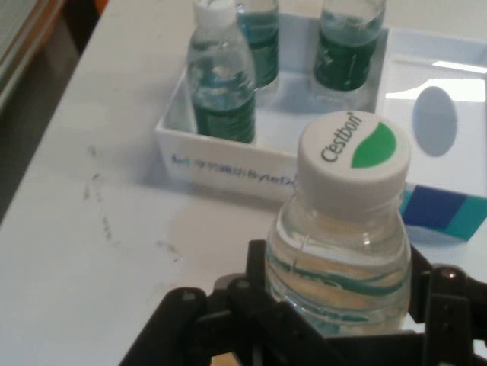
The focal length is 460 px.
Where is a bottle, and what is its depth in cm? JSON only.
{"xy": [221, 64], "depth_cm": 37.5}
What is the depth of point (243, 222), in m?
0.46
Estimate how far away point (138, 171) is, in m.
0.49
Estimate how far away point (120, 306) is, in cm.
41.1
